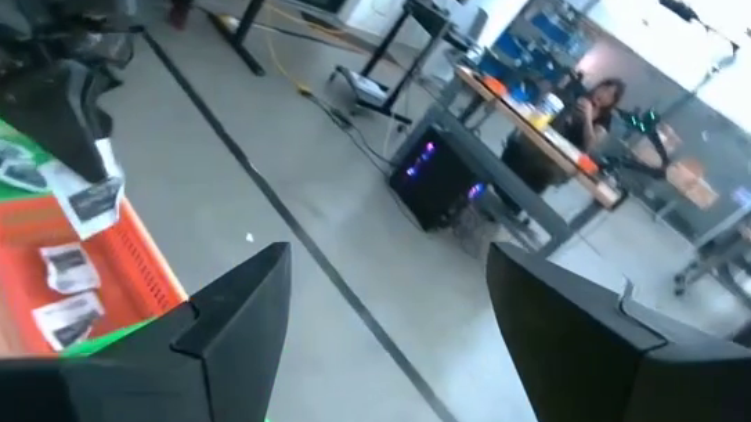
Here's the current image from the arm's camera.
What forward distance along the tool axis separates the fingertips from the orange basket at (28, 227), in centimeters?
Looks like 26.2 cm.
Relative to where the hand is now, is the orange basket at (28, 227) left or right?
Left, judging by the image.
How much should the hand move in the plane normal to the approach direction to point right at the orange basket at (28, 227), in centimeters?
Move the gripper 30.4 cm to the left and 12.3 cm down.
